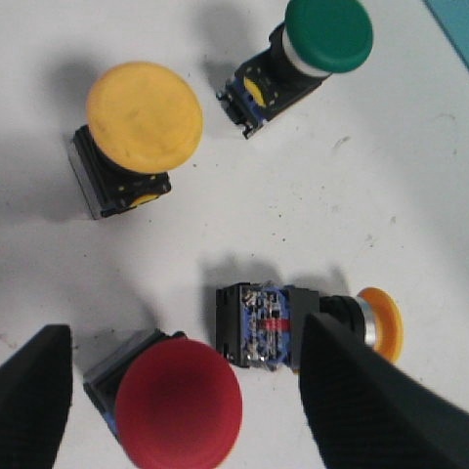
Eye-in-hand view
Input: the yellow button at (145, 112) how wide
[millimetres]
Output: Something like 37 millimetres.
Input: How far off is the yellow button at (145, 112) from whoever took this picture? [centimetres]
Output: It's 15.3 centimetres away.
